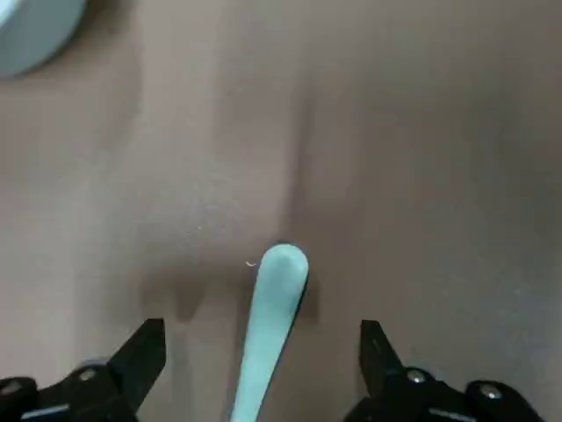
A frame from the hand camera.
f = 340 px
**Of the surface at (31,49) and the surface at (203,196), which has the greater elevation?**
the surface at (31,49)

